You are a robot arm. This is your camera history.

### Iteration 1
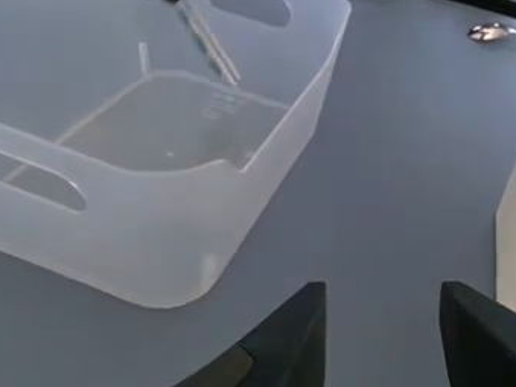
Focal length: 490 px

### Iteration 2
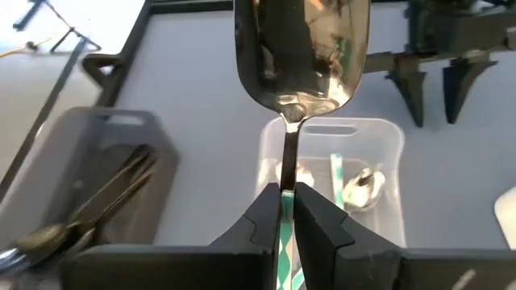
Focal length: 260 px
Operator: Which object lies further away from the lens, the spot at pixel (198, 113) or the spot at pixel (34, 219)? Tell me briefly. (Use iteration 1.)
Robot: The spot at pixel (198, 113) is deeper.
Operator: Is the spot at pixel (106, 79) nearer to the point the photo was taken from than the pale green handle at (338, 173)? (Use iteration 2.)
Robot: no
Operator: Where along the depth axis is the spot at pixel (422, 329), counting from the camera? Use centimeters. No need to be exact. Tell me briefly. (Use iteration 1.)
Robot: I'd estimate 21 cm.
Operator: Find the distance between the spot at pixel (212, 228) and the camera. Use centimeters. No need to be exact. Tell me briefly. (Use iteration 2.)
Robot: Roughly 31 cm from the viewpoint.
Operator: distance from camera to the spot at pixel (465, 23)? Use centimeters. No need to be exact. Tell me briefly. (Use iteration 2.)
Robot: Close to 24 cm.
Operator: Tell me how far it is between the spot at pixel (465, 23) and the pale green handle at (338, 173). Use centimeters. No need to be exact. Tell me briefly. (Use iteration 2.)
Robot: About 19 cm.
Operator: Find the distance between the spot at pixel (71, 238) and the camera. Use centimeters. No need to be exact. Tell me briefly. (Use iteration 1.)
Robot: 20 cm.
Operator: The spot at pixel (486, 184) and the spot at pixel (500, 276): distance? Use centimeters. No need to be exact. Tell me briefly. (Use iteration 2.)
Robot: Estimated: 35 cm.
